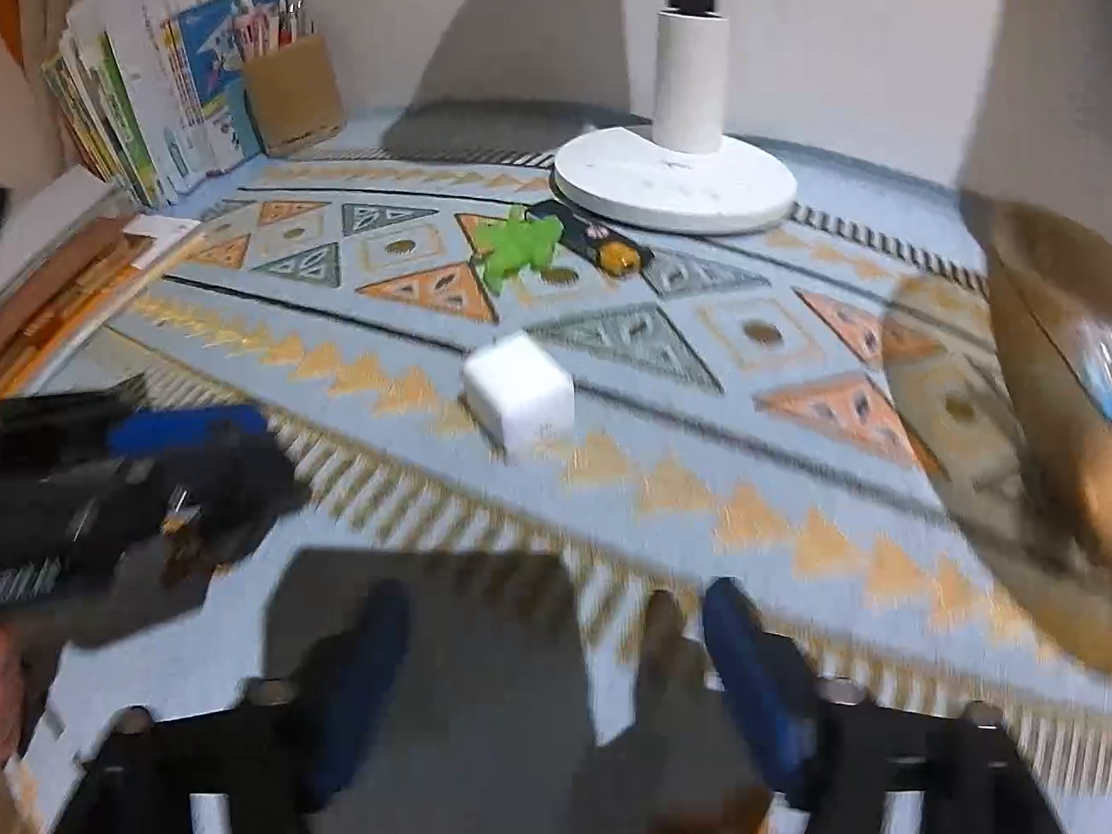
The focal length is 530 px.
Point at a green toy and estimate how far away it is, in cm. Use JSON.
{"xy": [516, 248], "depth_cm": 23.7}
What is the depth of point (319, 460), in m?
0.183
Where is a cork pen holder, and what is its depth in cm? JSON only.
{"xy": [291, 91], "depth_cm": 38.4}
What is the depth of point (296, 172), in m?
0.391
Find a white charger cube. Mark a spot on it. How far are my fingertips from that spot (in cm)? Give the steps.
Where the fingertips would meet: pixel (554, 595), depth ≈ 12.9 cm
White charger cube: pixel (520, 397), depth ≈ 16.2 cm
Forward = object depth - fingertip depth = 16.2 - 12.9 = 3.3 cm
Right of the fingertips ≈ -1.0 cm
Down from the fingertips ≈ -5.3 cm
Total distance = sqrt(forward^2 + right^2 + down^2) = sqrt(3.3^2 + (-1.0)^2 + (-5.3)^2) = 6.3 cm
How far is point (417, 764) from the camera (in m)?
0.118
